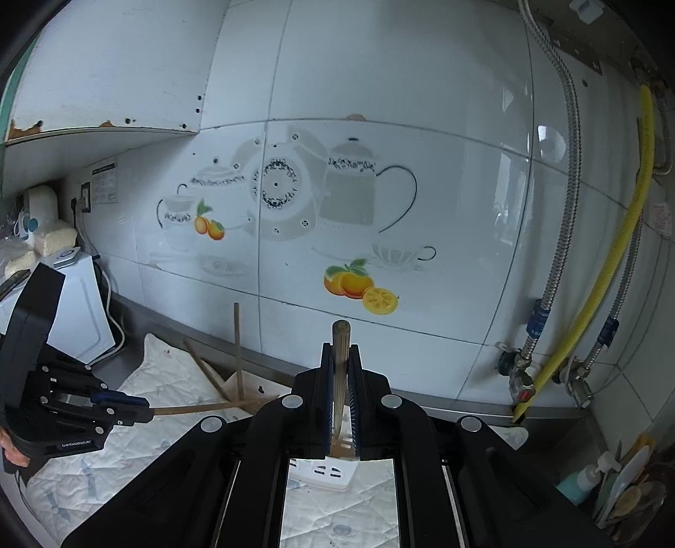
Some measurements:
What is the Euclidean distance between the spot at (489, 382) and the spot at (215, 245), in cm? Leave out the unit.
47.3
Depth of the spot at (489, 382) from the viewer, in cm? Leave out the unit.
33.0
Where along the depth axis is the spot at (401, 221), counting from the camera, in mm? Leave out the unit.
287
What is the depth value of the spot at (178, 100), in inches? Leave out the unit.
9.4
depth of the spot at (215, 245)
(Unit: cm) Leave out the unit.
36.7
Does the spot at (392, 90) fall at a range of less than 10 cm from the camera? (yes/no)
No.
